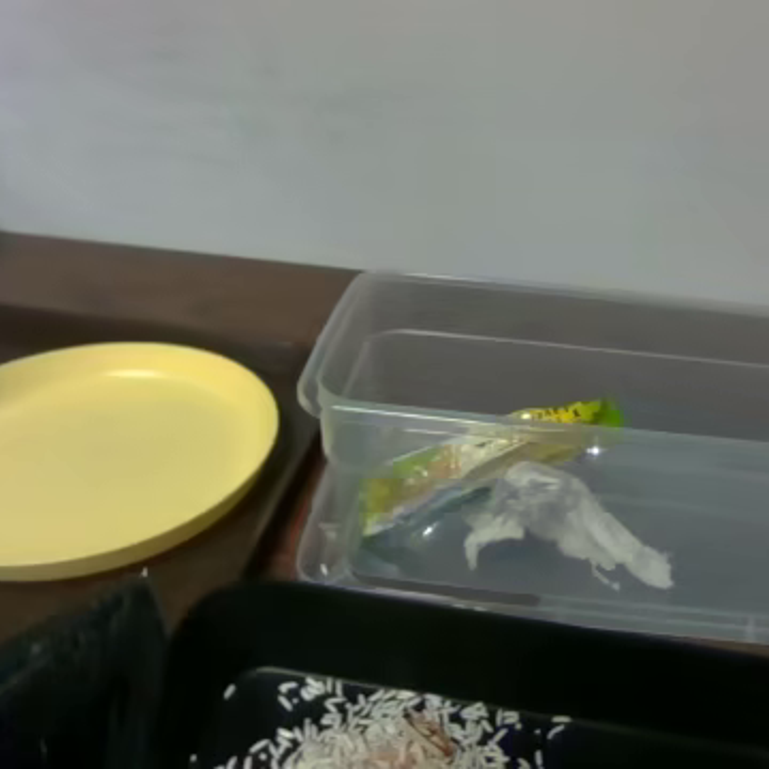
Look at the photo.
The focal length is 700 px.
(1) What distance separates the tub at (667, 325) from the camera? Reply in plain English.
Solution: The z-distance from the camera to the tub at (667, 325) is 14 inches.
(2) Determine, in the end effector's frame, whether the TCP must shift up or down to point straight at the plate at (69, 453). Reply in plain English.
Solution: In the gripper frame, pointing straight at the plate at (69, 453) requires the gripper to move down.
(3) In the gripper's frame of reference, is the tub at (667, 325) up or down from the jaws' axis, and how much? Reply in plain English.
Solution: The up/down offset of the tub at (667, 325) from the tool axis, in gripper coordinates, is 2 inches down.
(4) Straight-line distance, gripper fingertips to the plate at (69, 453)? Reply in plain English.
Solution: From the fingertips, the distance to the plate at (69, 453) comes to 14 inches.
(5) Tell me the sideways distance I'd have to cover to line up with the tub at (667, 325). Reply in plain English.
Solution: The left/right displacement of the tub at (667, 325) relative to the tool tip is 4 inches right.
